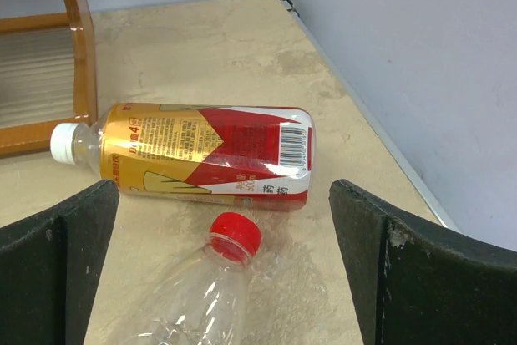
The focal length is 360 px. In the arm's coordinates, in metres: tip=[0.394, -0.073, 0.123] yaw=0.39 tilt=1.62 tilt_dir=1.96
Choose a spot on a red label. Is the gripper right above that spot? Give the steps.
Red label: pixel (245, 140)
Spot straight below the gripper: (222, 275)
Error right in the image ≈ 0.015 m
Error up in the image ≈ 0.067 m
Image right, in the arm's axes = (cos(yaw), sin(yaw)) = (cos(0.39), sin(0.39)) = (0.925, 0.380)
Image up, in the arm's axes = (-sin(yaw), cos(yaw)) = (-0.380, 0.925)
Move = error right * image right + error up * image up = 0.015 * (0.925, 0.380) + 0.067 * (-0.380, 0.925) = (-0.012, 0.068) m
Goal = tip + move = (0.394, -0.073) + (-0.012, 0.068) = (0.382, -0.005) m
Distance to move = sqrt((-0.012)^2 + 0.068^2) = 0.069 m
Lined up (within 0.02 m)? 0.069 >= 0.02, so no
